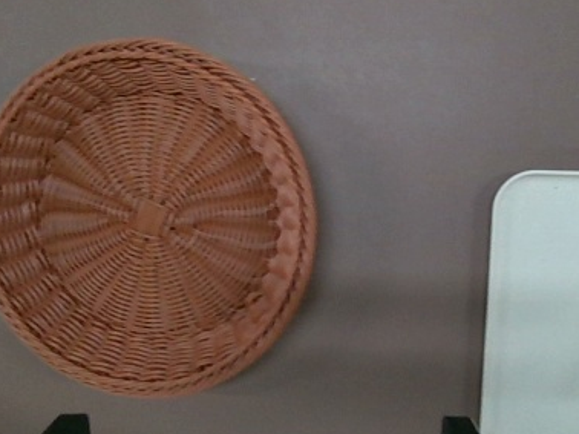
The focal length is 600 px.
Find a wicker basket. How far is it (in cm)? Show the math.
Pixel: (143, 204)
Edges: (143, 40), (143, 394)
Size in pixels = 394 - 40 = 354 px
Real size ≈ 28.9 cm
Distance from the camera = focal length * real size / size in pixels = 600 * 28.9 / 354 = 49.0 cm
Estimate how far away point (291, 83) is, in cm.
51.0
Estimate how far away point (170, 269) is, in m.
0.524
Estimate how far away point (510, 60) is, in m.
0.493
